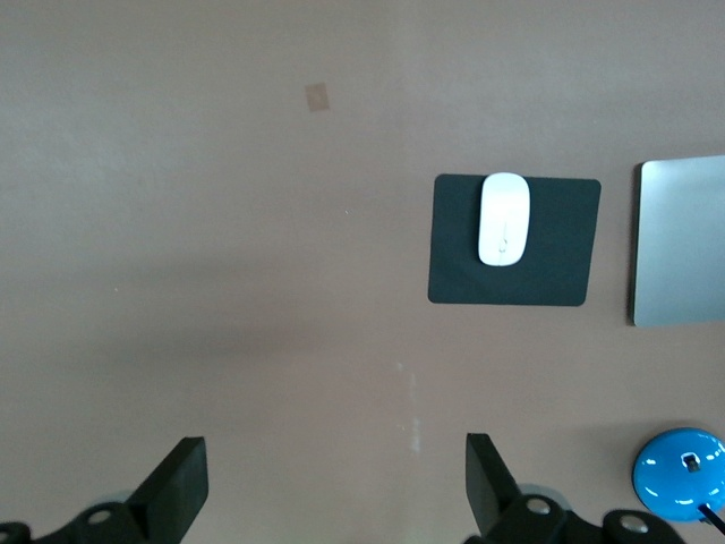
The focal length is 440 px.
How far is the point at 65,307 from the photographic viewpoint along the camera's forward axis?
0.559 meters

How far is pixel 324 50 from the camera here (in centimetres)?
49.8

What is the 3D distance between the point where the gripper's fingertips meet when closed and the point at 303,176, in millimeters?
413

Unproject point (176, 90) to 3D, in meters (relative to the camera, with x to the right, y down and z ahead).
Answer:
(-0.220, -0.216, 0.504)

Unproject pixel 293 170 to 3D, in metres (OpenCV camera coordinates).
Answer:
(-0.086, -0.128, 0.527)

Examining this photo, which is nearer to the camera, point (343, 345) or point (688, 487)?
point (343, 345)

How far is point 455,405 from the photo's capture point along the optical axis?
1.972ft

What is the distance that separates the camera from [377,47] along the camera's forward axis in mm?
498

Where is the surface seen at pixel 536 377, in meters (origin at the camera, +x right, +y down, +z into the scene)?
(0.231, 0.137, 0.594)

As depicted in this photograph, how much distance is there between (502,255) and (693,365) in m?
0.319

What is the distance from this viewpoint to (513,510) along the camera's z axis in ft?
0.340

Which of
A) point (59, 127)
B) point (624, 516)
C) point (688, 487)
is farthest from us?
point (688, 487)

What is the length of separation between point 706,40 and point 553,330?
1.248 feet

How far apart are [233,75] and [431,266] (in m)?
0.325

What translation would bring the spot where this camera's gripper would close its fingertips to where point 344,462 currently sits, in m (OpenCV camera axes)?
(-0.019, 0.200, 0.453)

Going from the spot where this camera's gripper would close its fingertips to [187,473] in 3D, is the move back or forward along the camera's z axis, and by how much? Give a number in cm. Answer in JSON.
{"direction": "back", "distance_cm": 3.0}

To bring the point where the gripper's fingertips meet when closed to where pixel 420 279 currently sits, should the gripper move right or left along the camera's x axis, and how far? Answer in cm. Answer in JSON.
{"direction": "right", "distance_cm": 8.0}

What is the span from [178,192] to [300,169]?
15.1 cm

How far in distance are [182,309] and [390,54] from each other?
1.317 ft

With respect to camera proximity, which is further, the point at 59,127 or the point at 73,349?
the point at 73,349

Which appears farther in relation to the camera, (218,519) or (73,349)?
(218,519)

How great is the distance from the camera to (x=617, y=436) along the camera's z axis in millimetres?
617

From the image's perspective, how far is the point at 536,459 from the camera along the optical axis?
2.043 ft

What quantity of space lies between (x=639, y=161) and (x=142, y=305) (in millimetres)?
648

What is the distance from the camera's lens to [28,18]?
0.485m

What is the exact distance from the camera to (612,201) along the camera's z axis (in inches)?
21.40

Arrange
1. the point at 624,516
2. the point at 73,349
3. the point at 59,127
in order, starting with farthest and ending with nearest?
the point at 73,349 > the point at 59,127 > the point at 624,516
